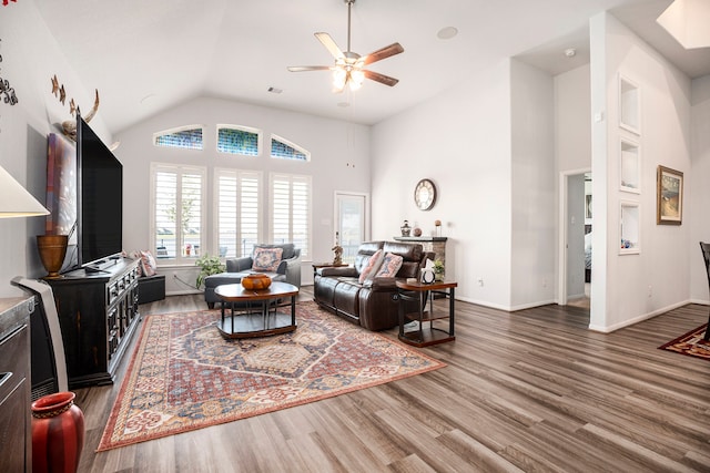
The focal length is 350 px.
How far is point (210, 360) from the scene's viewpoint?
3170 millimetres

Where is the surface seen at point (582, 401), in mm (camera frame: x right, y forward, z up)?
(1560, 2418, -1131)

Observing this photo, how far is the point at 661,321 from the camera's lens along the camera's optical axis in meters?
4.59

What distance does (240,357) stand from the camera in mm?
3250

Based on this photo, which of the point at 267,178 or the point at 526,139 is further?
the point at 267,178

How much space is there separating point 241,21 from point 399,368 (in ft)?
14.0

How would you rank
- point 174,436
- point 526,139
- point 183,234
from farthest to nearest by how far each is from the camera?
point 183,234, point 526,139, point 174,436

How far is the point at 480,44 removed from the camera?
4.85 meters

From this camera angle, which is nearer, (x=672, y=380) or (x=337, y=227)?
(x=672, y=380)

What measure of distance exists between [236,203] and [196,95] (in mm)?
2067

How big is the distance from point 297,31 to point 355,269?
327 centimetres

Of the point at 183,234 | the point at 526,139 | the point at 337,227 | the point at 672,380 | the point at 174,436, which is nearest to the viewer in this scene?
the point at 174,436

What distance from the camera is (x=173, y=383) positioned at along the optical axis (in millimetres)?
2689

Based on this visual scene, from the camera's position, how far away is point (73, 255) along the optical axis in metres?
3.33

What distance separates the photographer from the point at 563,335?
13.1ft

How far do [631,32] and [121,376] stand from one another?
6721 millimetres

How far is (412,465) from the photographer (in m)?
1.76

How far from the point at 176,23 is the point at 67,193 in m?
2.05

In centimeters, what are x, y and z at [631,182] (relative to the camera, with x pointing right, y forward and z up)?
(353, 450, 69)

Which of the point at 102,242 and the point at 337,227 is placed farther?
the point at 337,227

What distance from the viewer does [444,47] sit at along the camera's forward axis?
489 cm

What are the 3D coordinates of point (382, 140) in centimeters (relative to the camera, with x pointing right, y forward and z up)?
(62, 811, 222)

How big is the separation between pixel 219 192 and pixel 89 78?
10.2 ft
